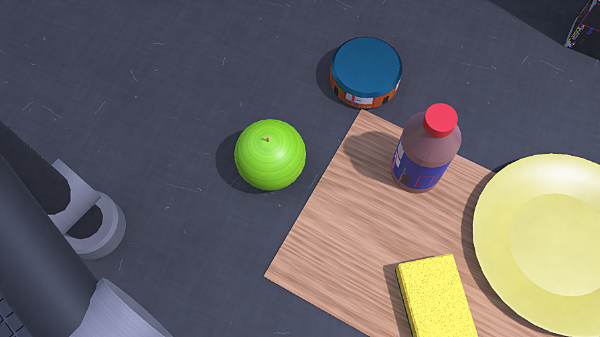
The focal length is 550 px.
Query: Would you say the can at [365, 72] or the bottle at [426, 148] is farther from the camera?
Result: The can
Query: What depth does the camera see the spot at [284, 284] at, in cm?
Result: ~58.5 cm
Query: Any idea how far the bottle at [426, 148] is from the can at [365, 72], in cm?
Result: ~15.3 cm
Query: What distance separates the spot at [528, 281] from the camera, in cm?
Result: ~57.8 cm
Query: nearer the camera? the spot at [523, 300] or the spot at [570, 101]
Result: The spot at [523, 300]
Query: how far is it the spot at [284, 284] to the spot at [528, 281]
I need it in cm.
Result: ~25.7 cm
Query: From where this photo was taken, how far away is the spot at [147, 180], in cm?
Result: ~63.4 cm
